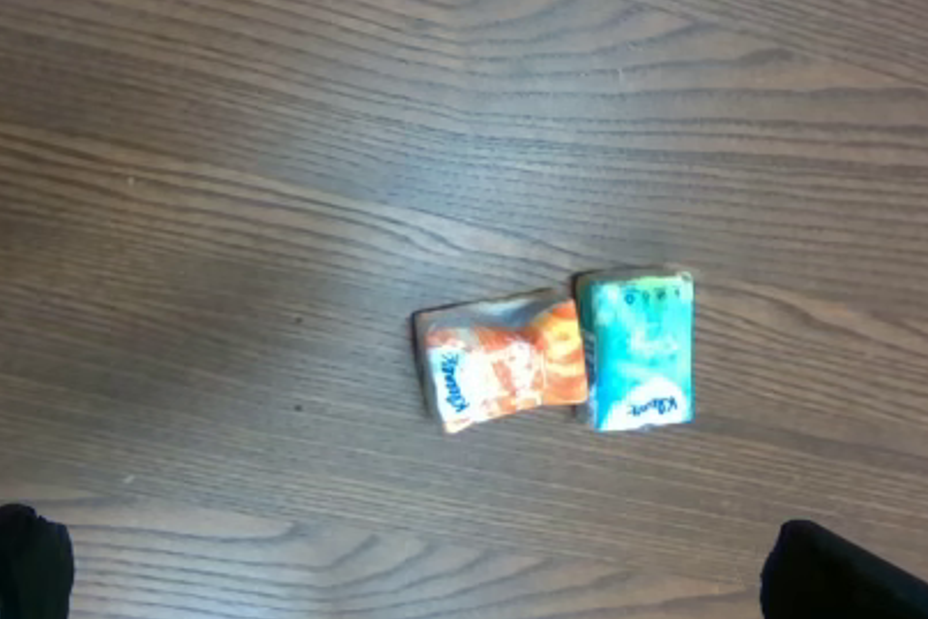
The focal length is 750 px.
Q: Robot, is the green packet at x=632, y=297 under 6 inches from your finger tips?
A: Nope.
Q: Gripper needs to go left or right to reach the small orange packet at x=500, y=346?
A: Right.
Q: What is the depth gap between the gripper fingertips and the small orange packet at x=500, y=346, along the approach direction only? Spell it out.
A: Nine inches.
